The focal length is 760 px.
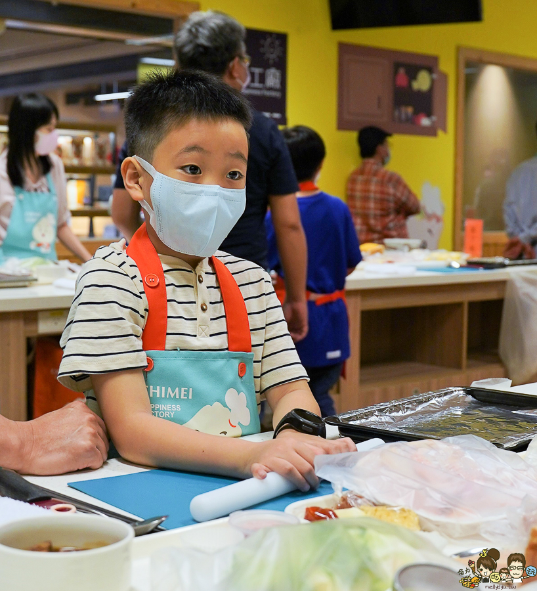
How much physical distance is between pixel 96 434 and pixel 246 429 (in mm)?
279

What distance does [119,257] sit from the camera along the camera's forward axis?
1189 mm

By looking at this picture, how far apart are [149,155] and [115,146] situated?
6.23m

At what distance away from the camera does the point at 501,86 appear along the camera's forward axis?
7.06 m

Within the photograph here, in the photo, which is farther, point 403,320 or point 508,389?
point 403,320

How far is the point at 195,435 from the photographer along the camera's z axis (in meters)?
1.02

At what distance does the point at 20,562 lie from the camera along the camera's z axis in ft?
1.77

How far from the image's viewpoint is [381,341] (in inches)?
164

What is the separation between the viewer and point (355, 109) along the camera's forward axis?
5.95 metres

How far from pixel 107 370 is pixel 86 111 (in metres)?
7.81

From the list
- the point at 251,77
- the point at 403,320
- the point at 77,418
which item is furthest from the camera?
the point at 251,77

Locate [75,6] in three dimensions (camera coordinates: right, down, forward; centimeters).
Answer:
(-123, -185, 487)

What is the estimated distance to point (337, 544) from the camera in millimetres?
583

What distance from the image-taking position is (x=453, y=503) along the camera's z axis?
774 millimetres

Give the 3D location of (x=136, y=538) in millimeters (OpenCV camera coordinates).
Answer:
(-125, 231, 723)

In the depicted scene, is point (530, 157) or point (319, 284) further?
point (530, 157)

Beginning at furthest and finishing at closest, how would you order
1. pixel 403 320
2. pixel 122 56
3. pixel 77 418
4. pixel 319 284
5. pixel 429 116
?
1. pixel 122 56
2. pixel 429 116
3. pixel 403 320
4. pixel 319 284
5. pixel 77 418

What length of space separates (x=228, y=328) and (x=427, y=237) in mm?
5480

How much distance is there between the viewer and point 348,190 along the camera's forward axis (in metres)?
5.83

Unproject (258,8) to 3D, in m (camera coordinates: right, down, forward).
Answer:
(-0.07, -2.02, 5.36)

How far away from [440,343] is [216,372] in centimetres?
300

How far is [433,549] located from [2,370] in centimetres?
202

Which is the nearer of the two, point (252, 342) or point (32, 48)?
point (252, 342)
